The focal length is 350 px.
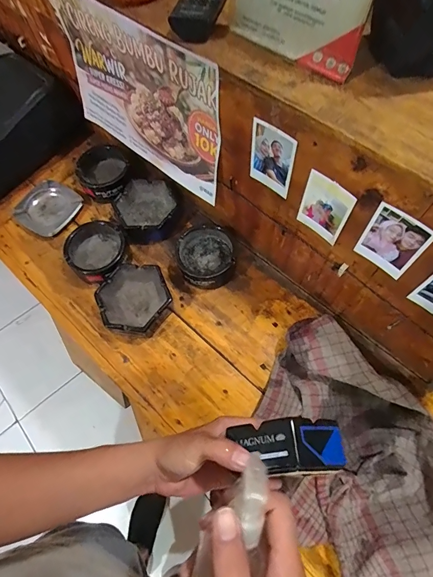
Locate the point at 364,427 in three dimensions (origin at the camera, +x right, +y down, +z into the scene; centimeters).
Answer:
(20.6, 19.3, 48.0)

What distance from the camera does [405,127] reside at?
321mm

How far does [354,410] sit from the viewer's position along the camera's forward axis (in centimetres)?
49.3

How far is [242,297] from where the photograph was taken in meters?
0.579

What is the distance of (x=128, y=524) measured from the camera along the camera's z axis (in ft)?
3.901

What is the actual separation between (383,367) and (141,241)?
0.450 m

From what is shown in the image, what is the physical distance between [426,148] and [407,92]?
0.075 meters

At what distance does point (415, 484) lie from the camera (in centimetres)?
43.4

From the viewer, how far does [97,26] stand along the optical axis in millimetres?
481

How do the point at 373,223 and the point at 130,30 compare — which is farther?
the point at 130,30

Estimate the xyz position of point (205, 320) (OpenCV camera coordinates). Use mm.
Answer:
(-18, 52, 568)

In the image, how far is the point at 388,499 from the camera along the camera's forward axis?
0.440m

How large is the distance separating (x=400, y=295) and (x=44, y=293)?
555mm

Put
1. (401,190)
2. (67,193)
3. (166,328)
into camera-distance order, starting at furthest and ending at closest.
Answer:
(67,193)
(166,328)
(401,190)

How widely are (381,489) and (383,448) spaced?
0.049 m

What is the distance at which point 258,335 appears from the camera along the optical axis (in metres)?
0.552

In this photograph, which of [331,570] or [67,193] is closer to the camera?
[331,570]

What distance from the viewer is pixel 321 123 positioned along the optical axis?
0.331 meters

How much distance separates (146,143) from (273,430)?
0.496 meters

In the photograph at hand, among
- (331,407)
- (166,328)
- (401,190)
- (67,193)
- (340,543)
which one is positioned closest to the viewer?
(401,190)

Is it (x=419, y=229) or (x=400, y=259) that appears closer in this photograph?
(x=419, y=229)

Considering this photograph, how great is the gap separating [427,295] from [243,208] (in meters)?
0.283

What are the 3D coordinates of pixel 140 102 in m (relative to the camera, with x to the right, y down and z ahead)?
(-0.116, -0.284, 0.529)
